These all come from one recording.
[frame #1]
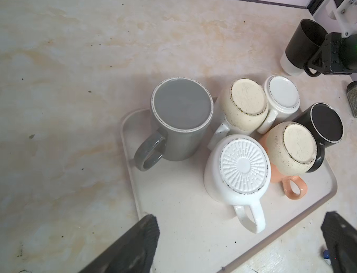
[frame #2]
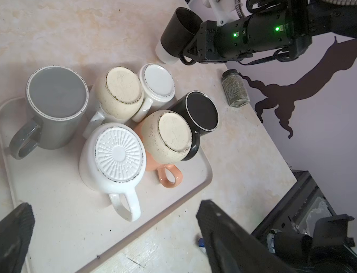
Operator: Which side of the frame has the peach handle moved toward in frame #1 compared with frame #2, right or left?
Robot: right
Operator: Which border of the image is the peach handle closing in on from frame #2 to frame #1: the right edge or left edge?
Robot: right edge
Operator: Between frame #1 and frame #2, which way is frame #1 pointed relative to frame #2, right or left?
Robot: left
